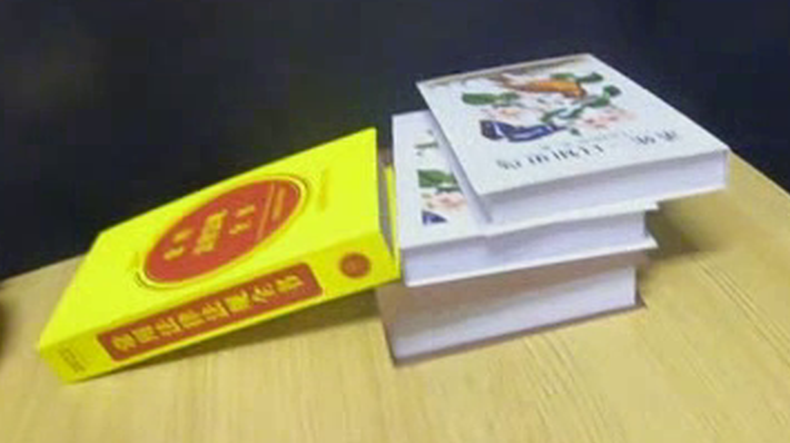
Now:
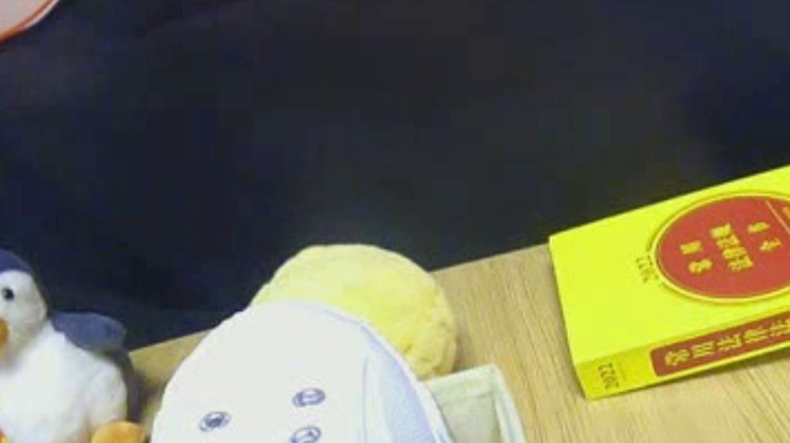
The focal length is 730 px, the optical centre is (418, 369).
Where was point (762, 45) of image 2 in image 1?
[355, 26]
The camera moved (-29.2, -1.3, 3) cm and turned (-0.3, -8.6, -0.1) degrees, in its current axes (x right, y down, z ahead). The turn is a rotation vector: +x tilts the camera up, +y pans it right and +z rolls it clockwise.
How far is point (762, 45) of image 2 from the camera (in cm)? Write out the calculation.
In image 1: (355, 26)
Lens distortion: too large to triangulate
Estimated depth ≈ 57.2 cm
